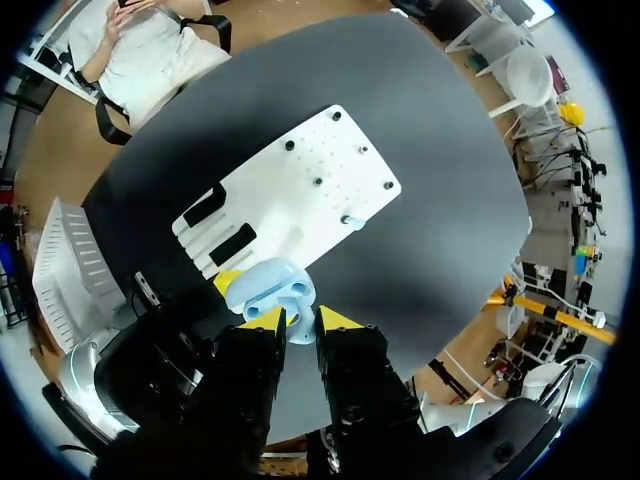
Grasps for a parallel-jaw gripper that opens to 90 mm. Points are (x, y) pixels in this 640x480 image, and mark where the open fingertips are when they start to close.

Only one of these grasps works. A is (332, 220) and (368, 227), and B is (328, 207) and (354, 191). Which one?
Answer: A

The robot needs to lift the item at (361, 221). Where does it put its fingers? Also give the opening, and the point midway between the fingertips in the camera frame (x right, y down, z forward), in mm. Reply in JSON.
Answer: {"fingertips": [[346, 236], [354, 209]], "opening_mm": 37, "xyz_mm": [54, -14, 271]}

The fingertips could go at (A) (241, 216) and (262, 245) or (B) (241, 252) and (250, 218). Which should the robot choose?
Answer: A

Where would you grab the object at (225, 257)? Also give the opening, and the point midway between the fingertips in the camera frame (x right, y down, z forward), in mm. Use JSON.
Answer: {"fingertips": [[226, 230], [245, 257]], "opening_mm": 42, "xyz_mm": [-91, 13, 256]}

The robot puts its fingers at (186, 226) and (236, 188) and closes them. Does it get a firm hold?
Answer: Yes

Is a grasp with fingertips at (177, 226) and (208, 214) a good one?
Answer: No

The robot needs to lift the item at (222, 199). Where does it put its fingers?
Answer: [[201, 194], [219, 219]]

